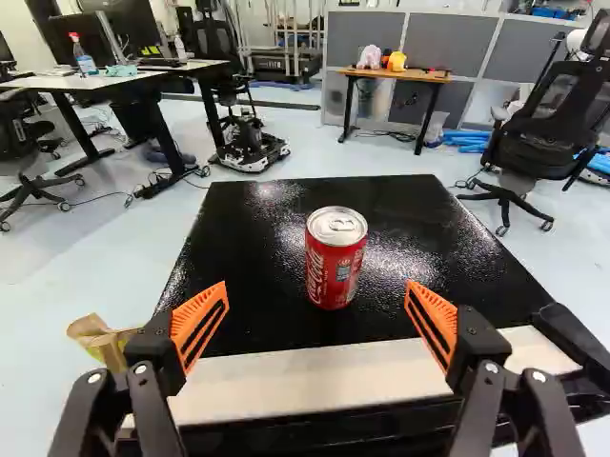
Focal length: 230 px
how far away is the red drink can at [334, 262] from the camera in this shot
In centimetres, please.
About 20.4 cm.

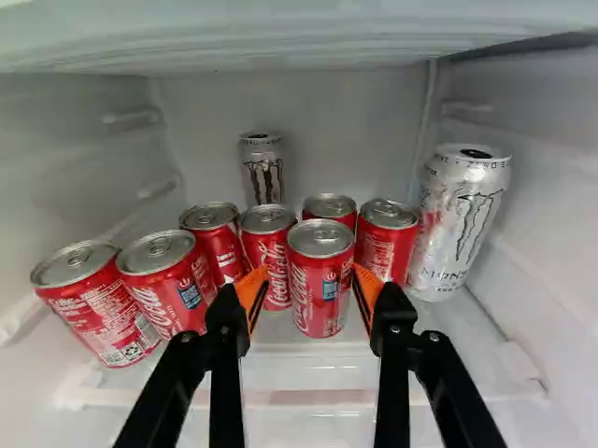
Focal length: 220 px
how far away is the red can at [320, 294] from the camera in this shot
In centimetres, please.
About 17.7 cm.

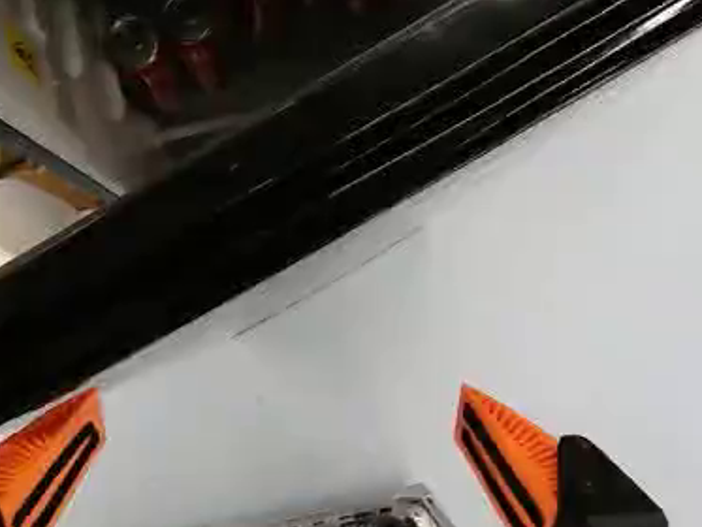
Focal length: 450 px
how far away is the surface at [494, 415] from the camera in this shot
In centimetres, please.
About 15.9 cm.

